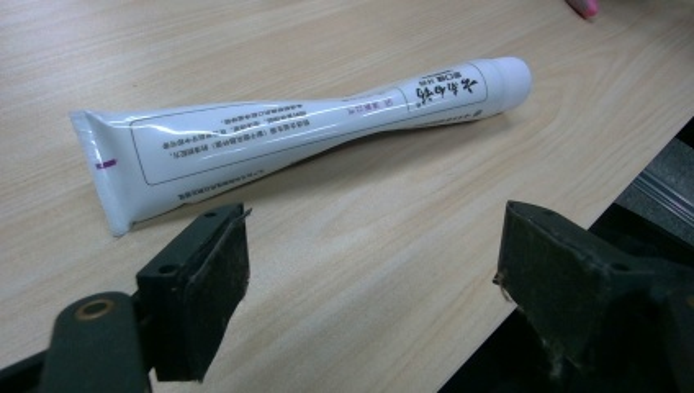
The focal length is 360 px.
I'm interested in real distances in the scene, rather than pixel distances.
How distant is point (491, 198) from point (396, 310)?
0.072 m

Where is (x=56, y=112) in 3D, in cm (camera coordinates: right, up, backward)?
(-12.9, 3.7, -15.6)

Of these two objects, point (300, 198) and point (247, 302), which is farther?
point (300, 198)

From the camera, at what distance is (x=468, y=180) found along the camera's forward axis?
0.167m

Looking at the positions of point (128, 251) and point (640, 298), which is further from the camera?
point (128, 251)

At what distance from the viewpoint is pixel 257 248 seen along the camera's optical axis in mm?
134

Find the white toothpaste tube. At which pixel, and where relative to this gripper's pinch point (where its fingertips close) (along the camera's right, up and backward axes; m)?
(301, 133), offset (-0.028, 0.033, -0.028)

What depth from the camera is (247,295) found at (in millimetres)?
124

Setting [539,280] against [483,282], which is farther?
[483,282]

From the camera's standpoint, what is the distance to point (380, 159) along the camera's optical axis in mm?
167

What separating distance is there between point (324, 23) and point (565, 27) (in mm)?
185

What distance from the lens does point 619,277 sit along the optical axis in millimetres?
61

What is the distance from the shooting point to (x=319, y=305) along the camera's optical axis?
126mm

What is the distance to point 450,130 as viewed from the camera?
0.185 metres

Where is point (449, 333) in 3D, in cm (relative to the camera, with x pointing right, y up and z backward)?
(3.7, -4.9, -12.7)

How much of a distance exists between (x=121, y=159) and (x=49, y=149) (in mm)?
46

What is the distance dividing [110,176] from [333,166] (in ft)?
0.283

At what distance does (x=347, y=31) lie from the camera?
8.68 inches
